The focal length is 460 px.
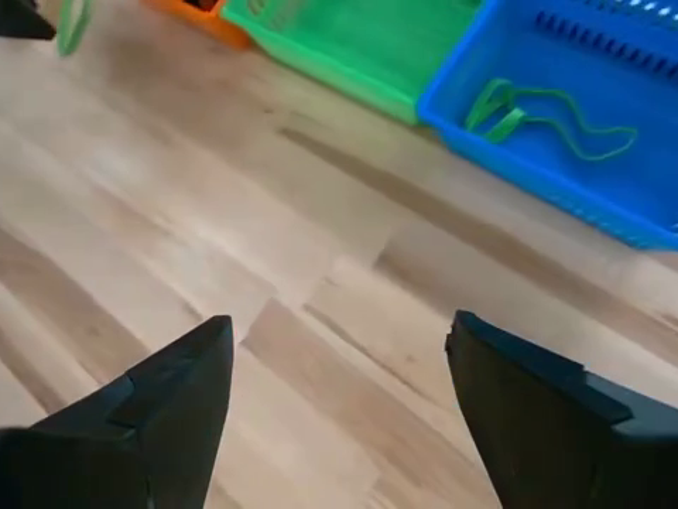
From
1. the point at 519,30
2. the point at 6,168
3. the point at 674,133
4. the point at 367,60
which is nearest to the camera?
the point at 674,133

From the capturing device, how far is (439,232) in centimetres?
28.8

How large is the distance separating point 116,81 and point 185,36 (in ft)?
0.23

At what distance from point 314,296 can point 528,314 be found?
126mm

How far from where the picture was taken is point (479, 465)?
0.26 metres

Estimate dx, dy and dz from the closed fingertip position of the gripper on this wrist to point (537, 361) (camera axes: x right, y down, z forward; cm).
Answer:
(3.2, -0.1, -2.8)

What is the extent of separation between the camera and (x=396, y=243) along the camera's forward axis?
293 mm

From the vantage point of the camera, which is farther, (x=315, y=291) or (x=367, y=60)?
(x=367, y=60)

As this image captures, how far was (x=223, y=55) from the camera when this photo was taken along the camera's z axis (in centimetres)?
35.1

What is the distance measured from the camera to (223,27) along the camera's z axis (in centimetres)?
30.9

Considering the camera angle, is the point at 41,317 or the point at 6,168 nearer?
the point at 41,317

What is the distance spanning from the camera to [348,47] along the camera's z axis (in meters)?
0.33

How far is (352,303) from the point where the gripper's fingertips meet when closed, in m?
0.18

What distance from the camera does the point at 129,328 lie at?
32.1 centimetres

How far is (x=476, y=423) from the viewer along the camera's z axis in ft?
0.31

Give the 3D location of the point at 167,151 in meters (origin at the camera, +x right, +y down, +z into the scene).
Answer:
(-0.132, -0.079, 0.345)

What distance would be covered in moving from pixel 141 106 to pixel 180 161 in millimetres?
65

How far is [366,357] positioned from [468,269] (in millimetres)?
80

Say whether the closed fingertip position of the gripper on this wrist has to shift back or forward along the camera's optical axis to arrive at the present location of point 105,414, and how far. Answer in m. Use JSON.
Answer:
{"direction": "back", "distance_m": 0.050}

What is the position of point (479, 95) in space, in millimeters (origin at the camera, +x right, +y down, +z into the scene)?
(86, -98, 291)

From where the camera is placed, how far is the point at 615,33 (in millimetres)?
266

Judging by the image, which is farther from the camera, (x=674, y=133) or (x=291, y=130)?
(x=291, y=130)

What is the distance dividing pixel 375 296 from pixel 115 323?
0.626ft

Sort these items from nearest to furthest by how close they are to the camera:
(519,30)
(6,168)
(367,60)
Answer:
(519,30), (367,60), (6,168)

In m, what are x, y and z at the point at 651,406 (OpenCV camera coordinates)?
(0.043, 0.021, 0.067)

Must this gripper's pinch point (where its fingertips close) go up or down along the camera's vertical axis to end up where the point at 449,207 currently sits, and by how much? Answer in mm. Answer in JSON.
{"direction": "up", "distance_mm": 48}

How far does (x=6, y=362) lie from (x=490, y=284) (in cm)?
36.0
